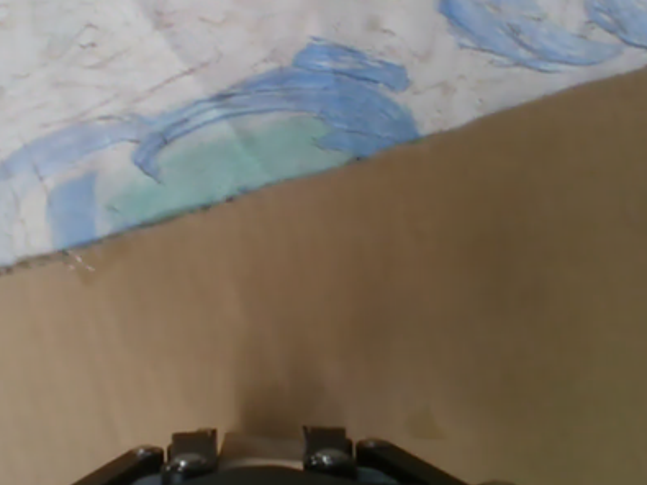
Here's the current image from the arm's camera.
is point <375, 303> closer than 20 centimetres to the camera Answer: no
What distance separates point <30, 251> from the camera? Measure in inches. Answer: 10.9 inches
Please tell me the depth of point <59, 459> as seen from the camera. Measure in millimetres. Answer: 274 millimetres
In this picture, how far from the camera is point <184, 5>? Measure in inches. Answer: 11.0 inches
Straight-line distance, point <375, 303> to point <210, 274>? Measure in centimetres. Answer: 6.4 centimetres
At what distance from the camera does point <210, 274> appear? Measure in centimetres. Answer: 27.9 centimetres
